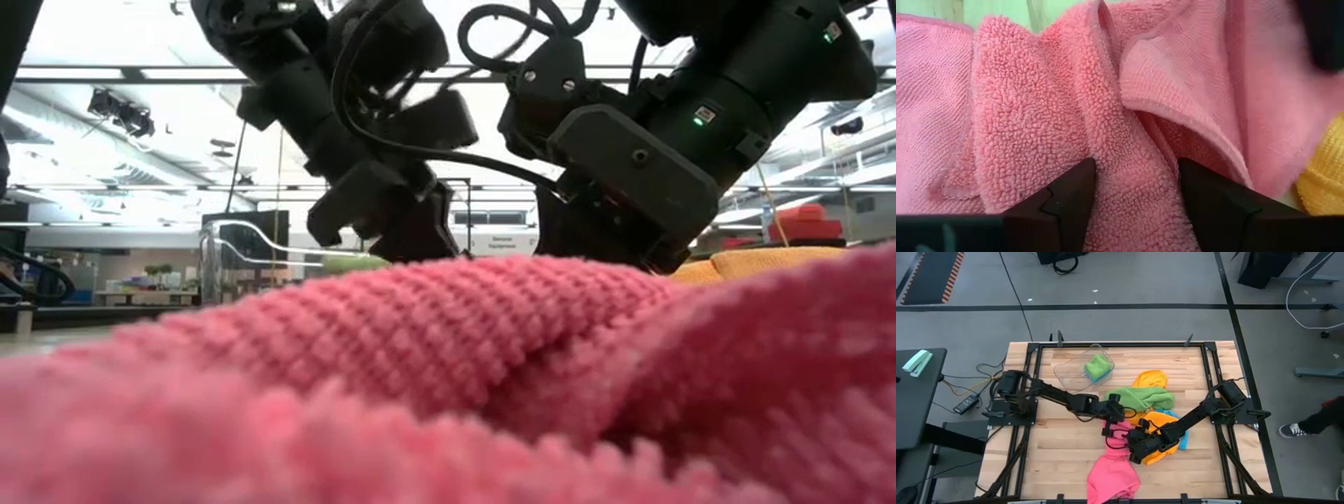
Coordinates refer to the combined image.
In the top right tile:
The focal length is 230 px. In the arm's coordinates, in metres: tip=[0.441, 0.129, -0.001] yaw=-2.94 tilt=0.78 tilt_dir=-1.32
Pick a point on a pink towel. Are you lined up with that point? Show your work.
Pink towel: pixel (1134, 168)
Going straight down, the gripper lands at: (1140, 165)
Offset right in the image ≈ -0.004 m
Offset up in the image ≈ -0.003 m
Image right, in the arm's axes = (cos(yaw), sin(yaw)) = (cos(-2.94), sin(-2.94)) = (-0.980, -0.200)
Image up, in the arm's axes = (-sin(yaw), cos(yaw)) = (0.200, -0.980)
Move = offset right · image right + offset up · image up = -0.004 · (-0.980, -0.200) + (-0.003) · (0.200, -0.980) = (0.003, 0.004) m
Goal = tip + move = (0.441, 0.129) + (0.003, 0.004) = (0.444, 0.133) m
Length of the move = √(0.003² + 0.004²) = 0.005 m
Lined up (within 0.02 m)? 0.005 < 0.02, so yes
